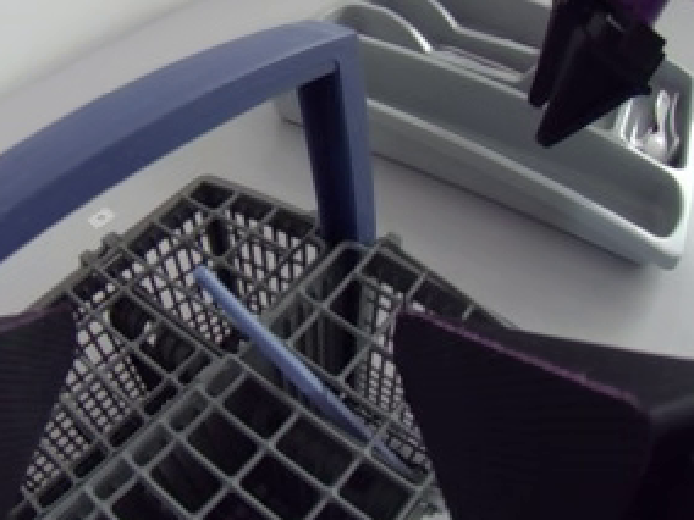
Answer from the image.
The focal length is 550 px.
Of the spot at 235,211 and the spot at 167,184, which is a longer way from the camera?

the spot at 167,184

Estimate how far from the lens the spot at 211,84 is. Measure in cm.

about 10.1 centimetres

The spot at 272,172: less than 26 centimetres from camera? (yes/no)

no

